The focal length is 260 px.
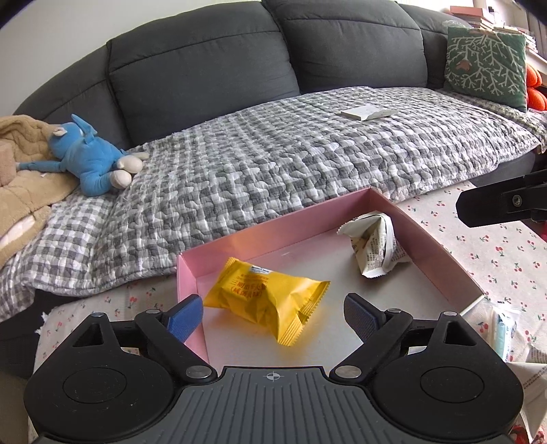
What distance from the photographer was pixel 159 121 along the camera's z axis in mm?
625

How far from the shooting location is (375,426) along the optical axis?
38 millimetres

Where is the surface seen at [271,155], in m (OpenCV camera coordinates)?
(-0.004, -0.120, 0.368)

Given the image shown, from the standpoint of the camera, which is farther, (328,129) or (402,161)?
(328,129)

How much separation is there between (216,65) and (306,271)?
660 mm

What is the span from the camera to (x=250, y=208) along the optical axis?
0.321m

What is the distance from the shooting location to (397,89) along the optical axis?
69.0 centimetres

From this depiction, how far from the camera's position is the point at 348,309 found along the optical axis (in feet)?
0.435

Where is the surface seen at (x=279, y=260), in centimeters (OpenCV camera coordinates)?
(0.6, 2.9, 29.4)

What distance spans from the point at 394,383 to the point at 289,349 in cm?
17.6

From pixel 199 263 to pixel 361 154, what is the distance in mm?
264

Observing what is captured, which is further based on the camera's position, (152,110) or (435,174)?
(152,110)

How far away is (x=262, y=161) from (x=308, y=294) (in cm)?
22.0

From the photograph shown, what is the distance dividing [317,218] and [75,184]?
2.047ft

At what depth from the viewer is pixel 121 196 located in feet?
1.431

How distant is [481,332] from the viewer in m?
0.171

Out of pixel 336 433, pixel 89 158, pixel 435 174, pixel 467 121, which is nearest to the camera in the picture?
pixel 336 433

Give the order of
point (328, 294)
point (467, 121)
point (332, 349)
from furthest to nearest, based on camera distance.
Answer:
point (467, 121), point (328, 294), point (332, 349)

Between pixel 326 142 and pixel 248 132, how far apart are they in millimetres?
217

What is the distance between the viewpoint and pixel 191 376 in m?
0.058

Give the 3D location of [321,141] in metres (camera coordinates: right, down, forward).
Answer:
(0.071, -0.143, 0.363)

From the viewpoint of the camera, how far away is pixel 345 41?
2.071ft
